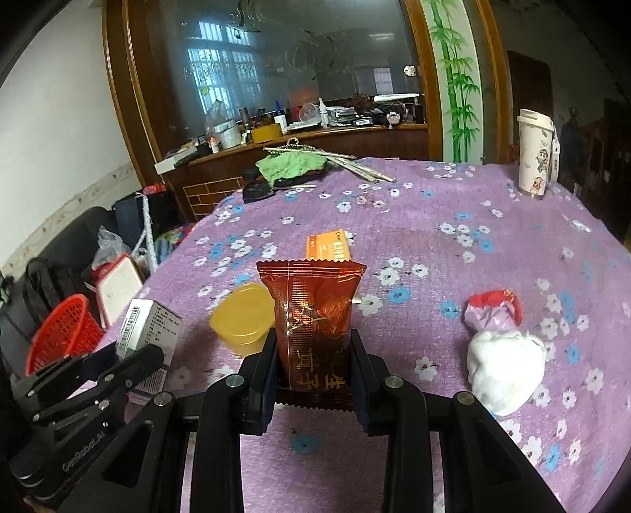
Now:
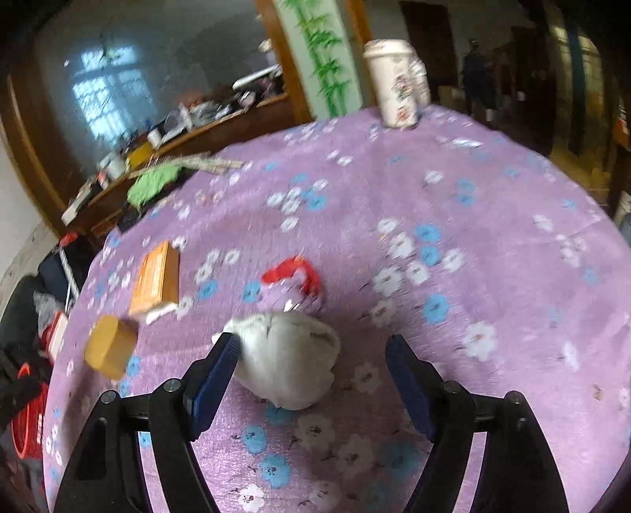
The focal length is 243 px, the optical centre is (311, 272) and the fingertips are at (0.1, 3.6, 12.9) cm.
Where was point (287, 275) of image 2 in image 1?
[495, 304]
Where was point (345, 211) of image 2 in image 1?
[511, 261]
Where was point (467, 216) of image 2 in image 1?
[589, 292]
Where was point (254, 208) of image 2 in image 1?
[428, 230]
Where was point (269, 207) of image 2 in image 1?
[444, 234]
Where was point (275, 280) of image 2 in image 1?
[481, 305]
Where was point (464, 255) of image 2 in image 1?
[588, 321]
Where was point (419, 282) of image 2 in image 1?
[566, 333]
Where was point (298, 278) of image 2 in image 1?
[509, 308]
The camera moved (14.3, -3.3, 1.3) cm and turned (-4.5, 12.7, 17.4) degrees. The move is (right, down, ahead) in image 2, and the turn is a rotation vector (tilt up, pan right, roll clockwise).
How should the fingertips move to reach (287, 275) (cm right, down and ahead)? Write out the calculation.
Match in image 1: (495, 304)
Lens distortion: too large to triangulate
Estimated depth ≈ 18.7 cm
Right of the camera = (x − centre x) × depth / focal length = (287 − 311) × 18.7 / 243 = -1.8 cm
Down from the camera = (y − centre y) × depth / focal length = (275 − 272) × 18.7 / 243 = 0.2 cm
Offset = (right, down, depth) − fingertips = (-1.8, 0.2, 18.7) − (0.1, 3.6, 12.9) = (-1.9, -3.4, 5.8) cm
If I closed now, would that point be between the fingertips? no
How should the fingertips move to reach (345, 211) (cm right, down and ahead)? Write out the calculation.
Match in image 1: (511, 261)
Lens distortion: too large to triangulate
Estimated depth ≈ 25.9 cm
Right of the camera ≈ 3.8 cm
Down from the camera ≈ -6.7 cm
Offset = (right, down, depth) − fingertips = (3.8, -6.7, 25.9) − (0.1, 3.6, 12.9) = (3.7, -10.3, 13.0) cm
If I closed now, would that point be between the fingertips? no
